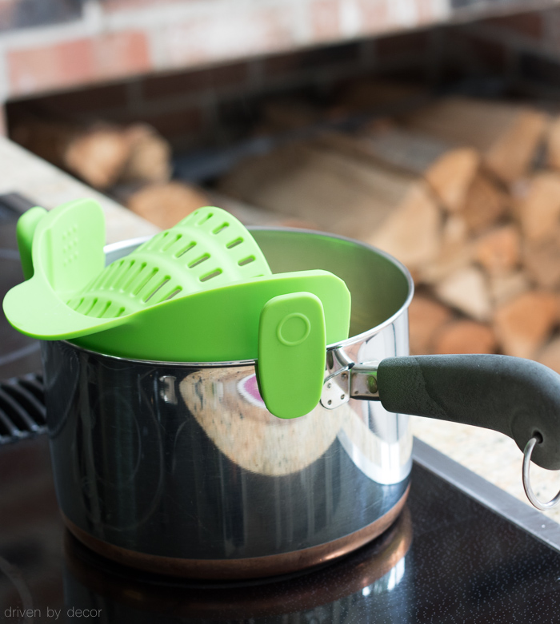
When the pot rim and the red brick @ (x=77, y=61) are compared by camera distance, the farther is the red brick.
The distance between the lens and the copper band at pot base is 24.8 inches.
